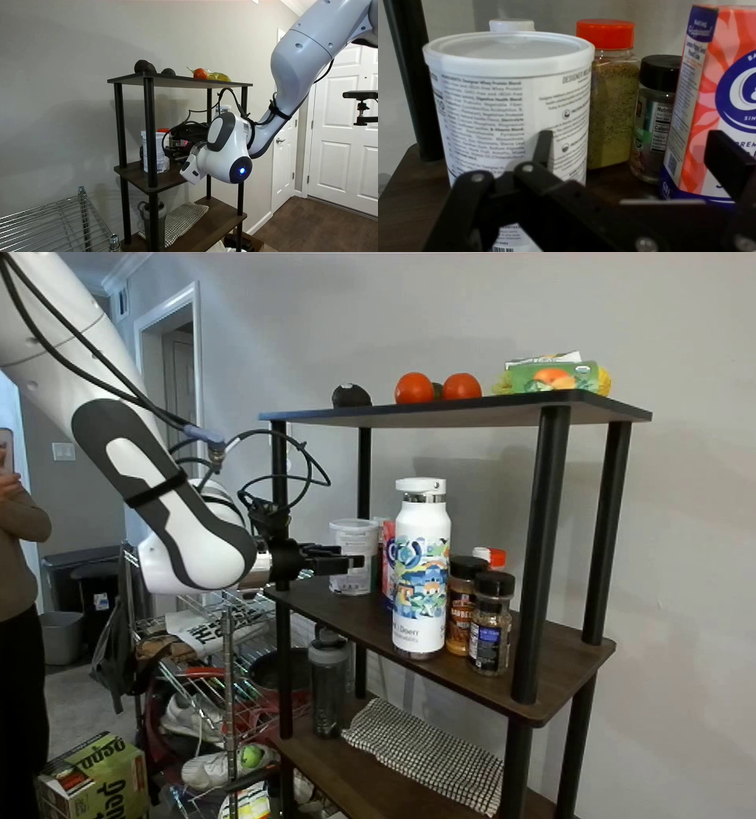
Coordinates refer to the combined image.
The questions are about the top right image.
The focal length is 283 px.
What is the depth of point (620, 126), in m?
0.284
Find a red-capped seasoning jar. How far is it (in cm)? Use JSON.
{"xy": [613, 105], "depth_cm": 27.0}
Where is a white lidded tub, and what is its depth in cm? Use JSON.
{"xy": [511, 109], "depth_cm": 14.5}
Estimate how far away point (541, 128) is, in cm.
15.5
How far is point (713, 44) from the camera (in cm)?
17.3
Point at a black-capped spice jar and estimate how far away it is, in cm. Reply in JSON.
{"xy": [656, 117], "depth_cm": 25.0}
